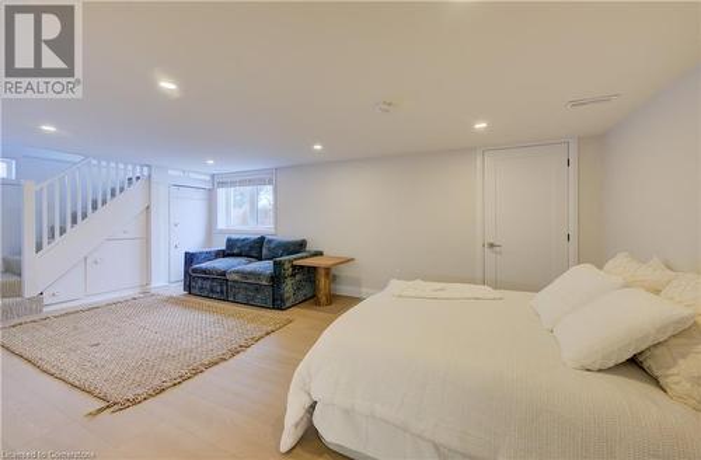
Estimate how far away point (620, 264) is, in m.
2.098
